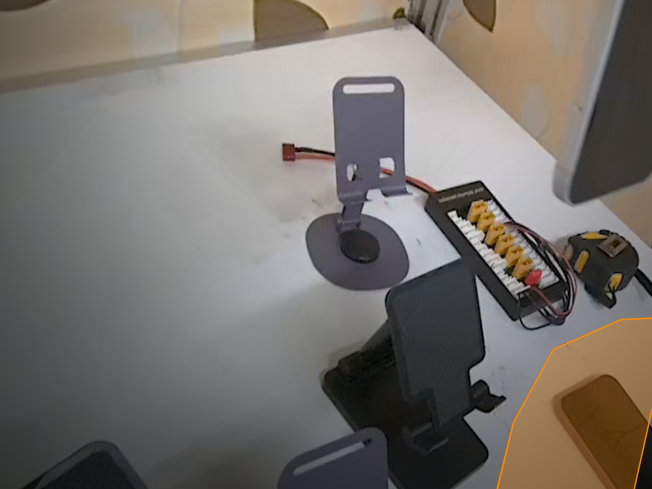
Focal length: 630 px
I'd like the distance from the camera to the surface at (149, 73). 652 millimetres
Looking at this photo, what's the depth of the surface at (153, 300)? 486 millimetres
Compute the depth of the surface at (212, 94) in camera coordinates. 649 millimetres
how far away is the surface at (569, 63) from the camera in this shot 738 millimetres
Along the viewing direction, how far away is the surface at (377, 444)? 314 millimetres
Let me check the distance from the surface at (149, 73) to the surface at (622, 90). 513 millimetres
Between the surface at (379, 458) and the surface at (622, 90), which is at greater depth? the surface at (379, 458)
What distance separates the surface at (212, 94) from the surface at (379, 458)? 416 millimetres
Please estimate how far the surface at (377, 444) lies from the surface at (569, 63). 580 millimetres
